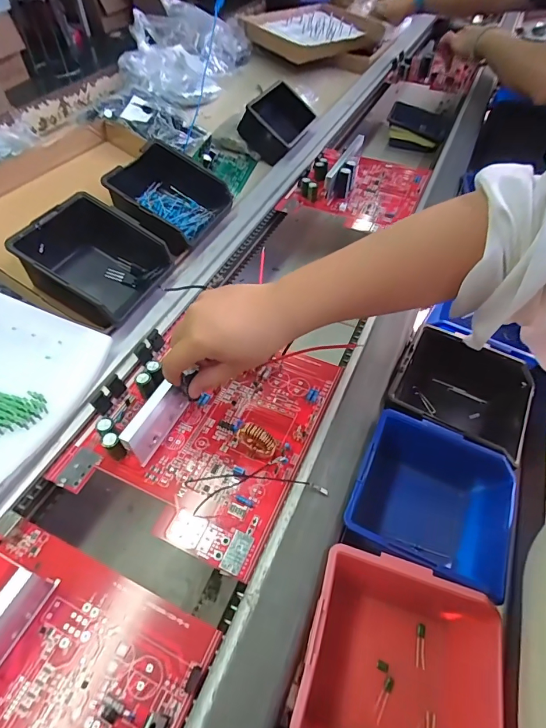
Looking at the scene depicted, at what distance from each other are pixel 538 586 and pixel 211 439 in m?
0.268

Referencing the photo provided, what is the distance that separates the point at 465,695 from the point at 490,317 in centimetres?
28.4

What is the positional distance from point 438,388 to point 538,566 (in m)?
0.231

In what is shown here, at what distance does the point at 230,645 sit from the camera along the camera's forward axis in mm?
274

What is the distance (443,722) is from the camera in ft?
0.967

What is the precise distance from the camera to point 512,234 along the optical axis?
0.919ft

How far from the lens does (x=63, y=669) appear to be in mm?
269

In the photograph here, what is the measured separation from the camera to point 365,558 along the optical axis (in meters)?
0.302

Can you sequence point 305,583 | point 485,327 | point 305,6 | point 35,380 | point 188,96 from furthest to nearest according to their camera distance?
point 305,6 > point 188,96 > point 35,380 > point 485,327 > point 305,583

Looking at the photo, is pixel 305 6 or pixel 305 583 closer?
pixel 305 583

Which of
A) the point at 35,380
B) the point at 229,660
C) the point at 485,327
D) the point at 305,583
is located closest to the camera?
the point at 229,660

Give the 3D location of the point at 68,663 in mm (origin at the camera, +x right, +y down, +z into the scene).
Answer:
(-136, 200, 271)

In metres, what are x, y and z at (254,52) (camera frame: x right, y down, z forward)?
(-0.045, -0.766, 0.999)

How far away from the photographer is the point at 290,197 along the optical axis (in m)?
0.664

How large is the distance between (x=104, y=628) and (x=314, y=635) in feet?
0.481

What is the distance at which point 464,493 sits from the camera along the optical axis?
397mm

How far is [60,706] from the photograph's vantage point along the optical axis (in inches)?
10.16

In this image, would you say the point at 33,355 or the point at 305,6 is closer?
the point at 33,355

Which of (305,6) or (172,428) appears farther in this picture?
(305,6)

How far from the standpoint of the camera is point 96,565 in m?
0.309

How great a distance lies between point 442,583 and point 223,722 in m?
0.170

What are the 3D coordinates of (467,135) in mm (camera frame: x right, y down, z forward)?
(398, -467, 830)

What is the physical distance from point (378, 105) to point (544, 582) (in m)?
1.121
